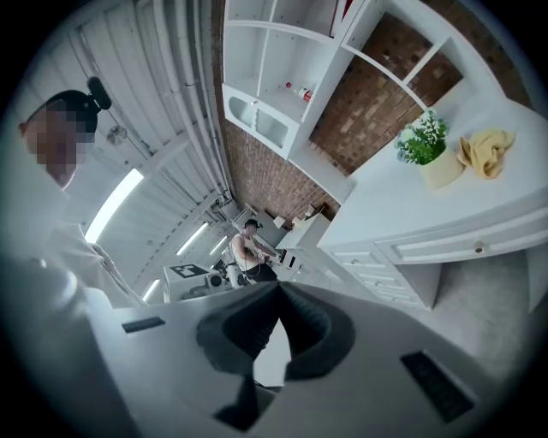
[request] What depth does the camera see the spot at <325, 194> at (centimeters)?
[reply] 136.0 centimeters.
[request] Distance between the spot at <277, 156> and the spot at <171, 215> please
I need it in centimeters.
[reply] 268.3 centimeters.
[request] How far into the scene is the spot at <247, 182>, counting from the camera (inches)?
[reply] 98.5 inches.
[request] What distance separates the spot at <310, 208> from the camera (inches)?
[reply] 65.8 inches.
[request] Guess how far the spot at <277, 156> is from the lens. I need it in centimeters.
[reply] 139.7 centimeters.
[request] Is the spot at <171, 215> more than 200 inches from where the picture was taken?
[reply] Nope.
